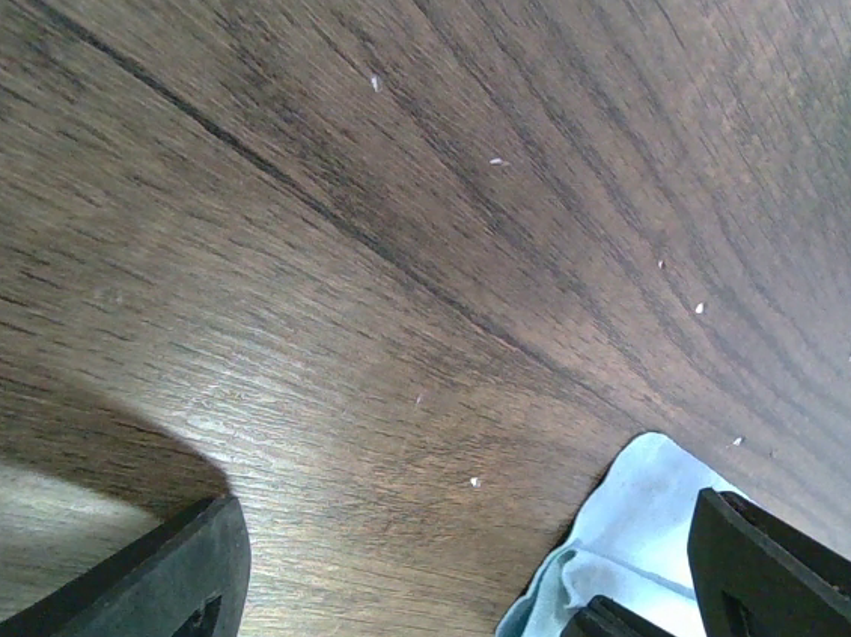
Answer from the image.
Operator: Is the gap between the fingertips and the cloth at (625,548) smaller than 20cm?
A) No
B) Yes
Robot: B) Yes
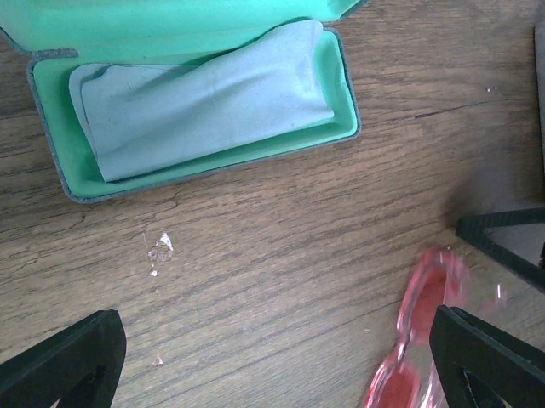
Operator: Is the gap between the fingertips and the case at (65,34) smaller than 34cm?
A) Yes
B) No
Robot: A) Yes
